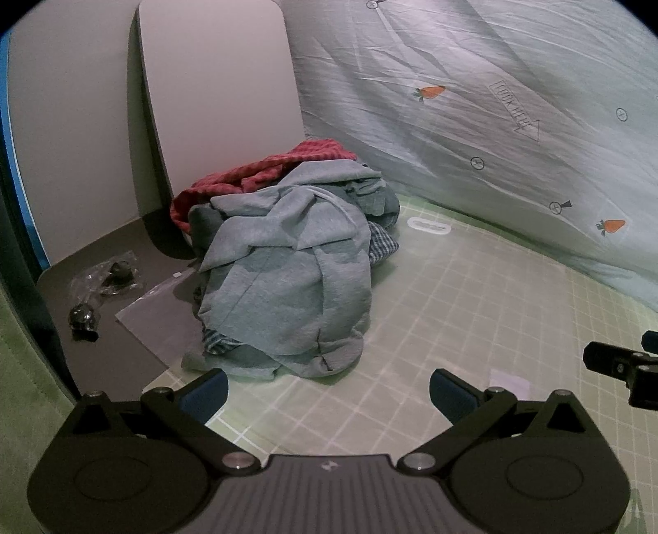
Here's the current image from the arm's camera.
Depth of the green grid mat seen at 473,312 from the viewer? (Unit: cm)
The green grid mat seen at 473,312 sits about 43.4 centimeters away.

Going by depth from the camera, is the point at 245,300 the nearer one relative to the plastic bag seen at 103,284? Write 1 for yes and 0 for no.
1

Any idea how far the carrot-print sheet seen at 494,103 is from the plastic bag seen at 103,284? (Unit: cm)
The distance is about 81.5 centimeters.

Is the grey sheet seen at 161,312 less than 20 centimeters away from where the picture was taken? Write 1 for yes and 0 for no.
0

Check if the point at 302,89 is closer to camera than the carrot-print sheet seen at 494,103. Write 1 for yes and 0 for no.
0

